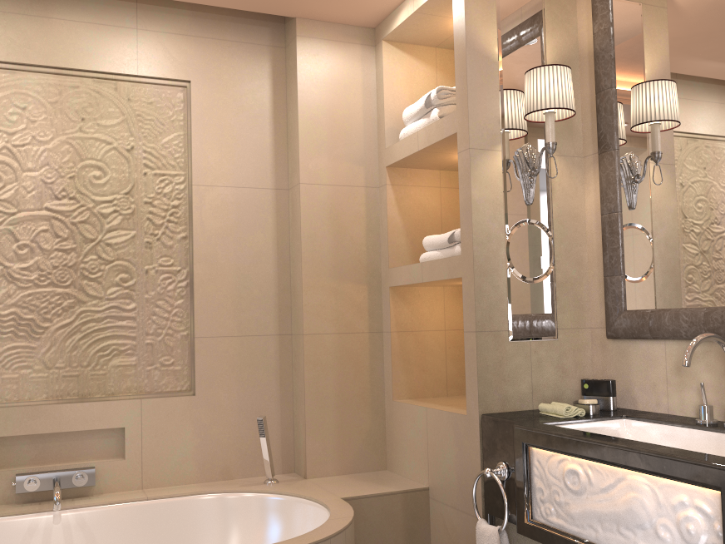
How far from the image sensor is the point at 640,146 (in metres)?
2.49

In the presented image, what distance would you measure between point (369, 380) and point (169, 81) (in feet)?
5.02

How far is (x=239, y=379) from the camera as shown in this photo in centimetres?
312

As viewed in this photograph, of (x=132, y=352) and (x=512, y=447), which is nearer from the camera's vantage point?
(x=512, y=447)

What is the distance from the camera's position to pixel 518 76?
2.69m

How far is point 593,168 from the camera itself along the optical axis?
8.96 feet

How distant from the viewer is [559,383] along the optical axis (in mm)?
2665

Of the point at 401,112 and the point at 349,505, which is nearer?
the point at 349,505

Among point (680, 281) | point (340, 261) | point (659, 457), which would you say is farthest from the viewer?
point (340, 261)

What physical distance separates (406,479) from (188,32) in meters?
2.08

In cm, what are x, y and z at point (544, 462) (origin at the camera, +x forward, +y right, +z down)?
(215, 54, 56)

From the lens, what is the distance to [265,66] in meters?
3.27

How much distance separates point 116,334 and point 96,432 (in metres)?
0.40

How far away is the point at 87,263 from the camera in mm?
2945

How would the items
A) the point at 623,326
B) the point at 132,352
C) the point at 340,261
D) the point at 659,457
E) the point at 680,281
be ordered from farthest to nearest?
1. the point at 340,261
2. the point at 132,352
3. the point at 623,326
4. the point at 680,281
5. the point at 659,457

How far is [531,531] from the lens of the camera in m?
2.17

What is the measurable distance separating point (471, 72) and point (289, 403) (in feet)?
5.15

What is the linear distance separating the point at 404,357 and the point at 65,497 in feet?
4.80

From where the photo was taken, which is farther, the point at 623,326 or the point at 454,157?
the point at 454,157

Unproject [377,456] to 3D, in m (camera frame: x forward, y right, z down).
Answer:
(3.18, 0.07, 0.80)

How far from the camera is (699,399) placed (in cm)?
228

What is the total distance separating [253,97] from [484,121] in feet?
3.68

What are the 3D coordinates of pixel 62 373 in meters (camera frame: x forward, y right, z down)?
(2.87, -1.17, 0.40)
